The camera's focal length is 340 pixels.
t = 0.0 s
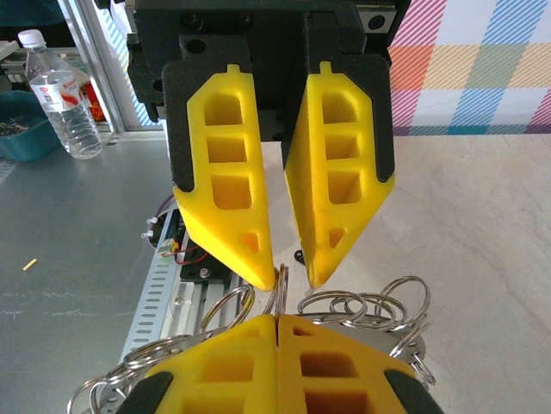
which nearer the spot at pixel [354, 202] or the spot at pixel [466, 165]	spot at pixel [354, 202]
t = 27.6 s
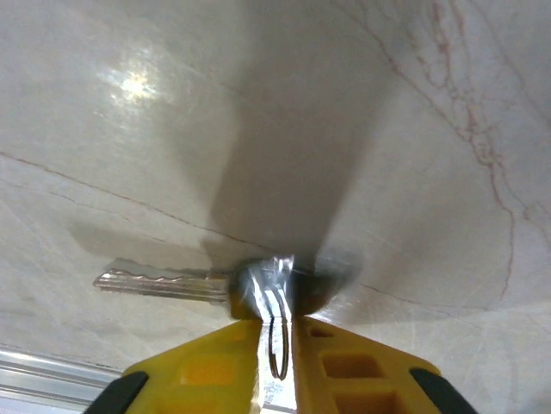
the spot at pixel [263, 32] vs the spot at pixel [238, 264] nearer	spot at pixel [263, 32]
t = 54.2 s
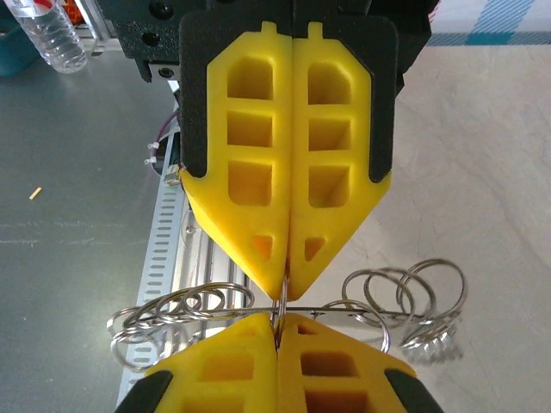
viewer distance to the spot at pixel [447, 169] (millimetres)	501
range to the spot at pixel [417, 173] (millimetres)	499
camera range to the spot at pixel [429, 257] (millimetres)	435
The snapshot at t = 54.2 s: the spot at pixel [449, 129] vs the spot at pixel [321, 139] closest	spot at pixel [321, 139]
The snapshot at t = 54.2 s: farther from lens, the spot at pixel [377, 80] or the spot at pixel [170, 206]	spot at pixel [170, 206]
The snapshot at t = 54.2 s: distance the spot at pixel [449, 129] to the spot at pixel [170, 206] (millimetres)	450
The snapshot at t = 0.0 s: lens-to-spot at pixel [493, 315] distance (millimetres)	415
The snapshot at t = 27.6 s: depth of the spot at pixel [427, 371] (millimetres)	63
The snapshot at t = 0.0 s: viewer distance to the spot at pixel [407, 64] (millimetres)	660
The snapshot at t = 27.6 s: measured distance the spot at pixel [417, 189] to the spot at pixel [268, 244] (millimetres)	32
